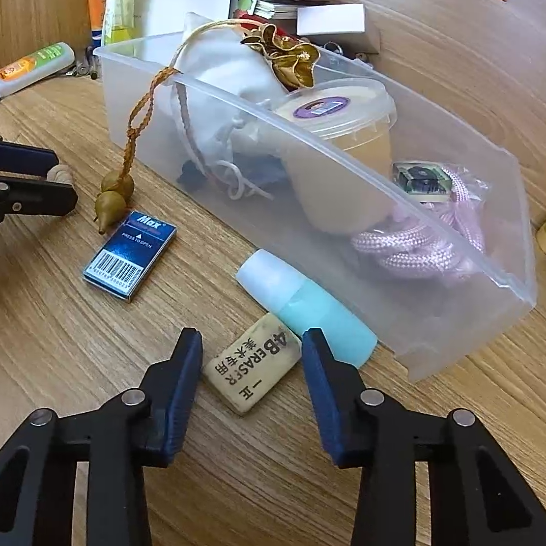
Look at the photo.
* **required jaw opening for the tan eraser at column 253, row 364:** 1.0 inches
